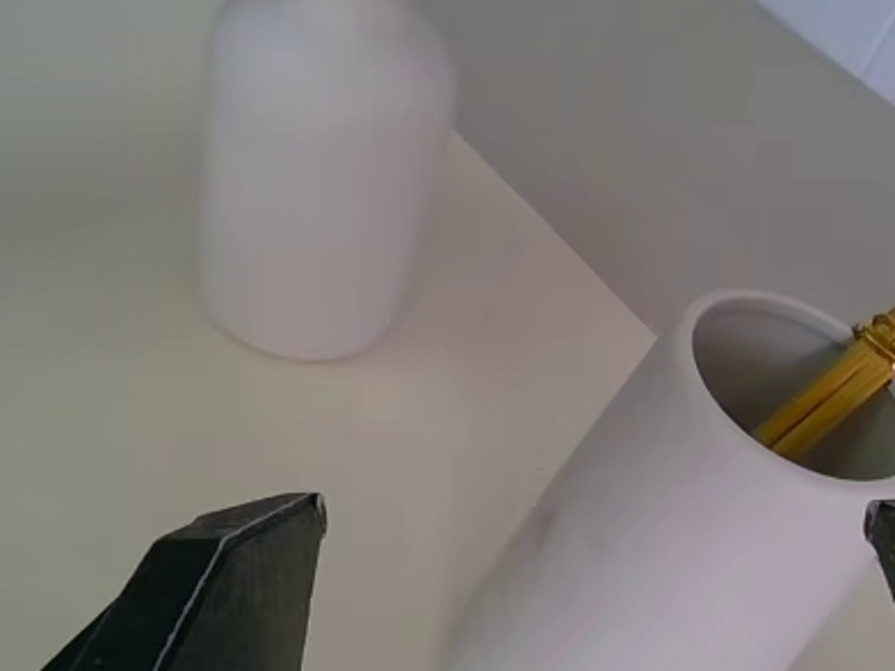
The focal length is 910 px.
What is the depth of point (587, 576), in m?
0.197
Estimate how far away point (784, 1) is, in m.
0.711
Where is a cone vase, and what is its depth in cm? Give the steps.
Position in the image: (651, 617)
Opposite edges: (557, 476), (796, 656)
Size in pixels = √((796 - 557)² + (656 - 476)²) = 299 px
Real size ≈ 6.7 cm
Depth = focal length · real size / size in pixels = 910 · 6.7 / 299 = 20.4 cm
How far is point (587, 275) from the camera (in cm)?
42.4
